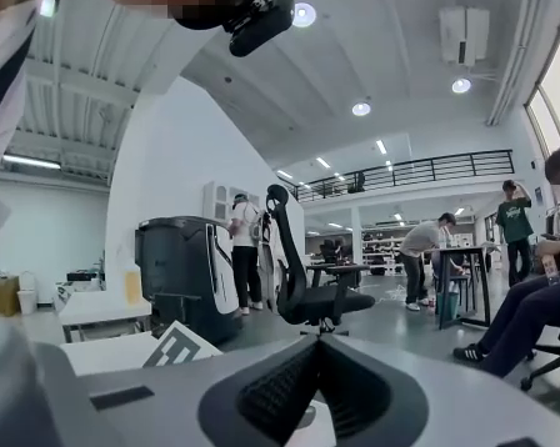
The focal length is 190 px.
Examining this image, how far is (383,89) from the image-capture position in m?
4.840

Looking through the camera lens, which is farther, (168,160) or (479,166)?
(479,166)

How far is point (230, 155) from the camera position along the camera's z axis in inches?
138.84

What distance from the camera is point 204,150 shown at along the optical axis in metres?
3.069

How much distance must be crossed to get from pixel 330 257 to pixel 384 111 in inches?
214.43

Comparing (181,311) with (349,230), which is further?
(349,230)

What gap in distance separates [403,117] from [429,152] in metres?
1.496

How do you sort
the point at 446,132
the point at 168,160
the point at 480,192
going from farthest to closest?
the point at 446,132 → the point at 480,192 → the point at 168,160

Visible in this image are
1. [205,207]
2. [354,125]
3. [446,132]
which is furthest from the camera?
[354,125]

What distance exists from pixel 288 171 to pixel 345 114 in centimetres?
359.8

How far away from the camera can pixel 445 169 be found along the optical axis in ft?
14.186

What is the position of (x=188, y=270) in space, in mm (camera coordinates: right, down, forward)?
(-702, 338, 1377)

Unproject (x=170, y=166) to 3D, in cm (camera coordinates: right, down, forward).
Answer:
(-155.3, -80.6, 256.0)

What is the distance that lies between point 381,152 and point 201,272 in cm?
767.4

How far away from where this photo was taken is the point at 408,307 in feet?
6.281

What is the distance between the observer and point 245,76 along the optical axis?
5013mm

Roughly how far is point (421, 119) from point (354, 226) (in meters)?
4.371

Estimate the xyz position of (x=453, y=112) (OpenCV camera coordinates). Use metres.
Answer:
(5.236, -3.770, 4.045)

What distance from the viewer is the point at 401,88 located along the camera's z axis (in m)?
4.577

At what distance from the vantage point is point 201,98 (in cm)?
307.8

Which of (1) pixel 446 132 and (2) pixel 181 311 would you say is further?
(1) pixel 446 132

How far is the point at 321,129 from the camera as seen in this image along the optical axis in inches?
268.05

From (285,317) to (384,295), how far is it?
2.584 metres
